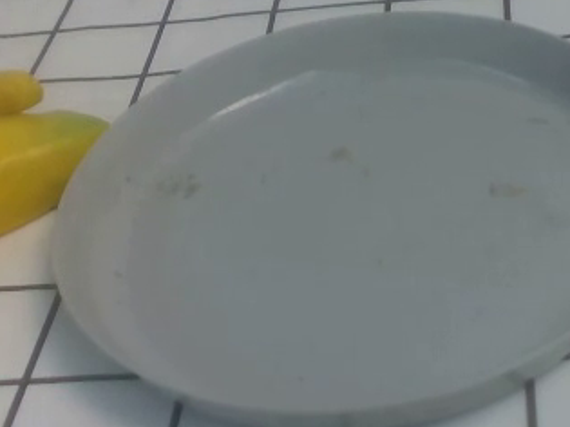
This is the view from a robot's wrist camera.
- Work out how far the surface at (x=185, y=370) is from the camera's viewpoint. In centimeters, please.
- 30.3 cm.
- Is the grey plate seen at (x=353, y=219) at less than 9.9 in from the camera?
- No.
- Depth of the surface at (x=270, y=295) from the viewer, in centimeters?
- 32.1 cm.
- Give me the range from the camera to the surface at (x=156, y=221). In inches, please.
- 14.0 in.
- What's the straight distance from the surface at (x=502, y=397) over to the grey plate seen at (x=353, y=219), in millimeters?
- 85 mm.
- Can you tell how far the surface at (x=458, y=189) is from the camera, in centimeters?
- 34.2 cm.
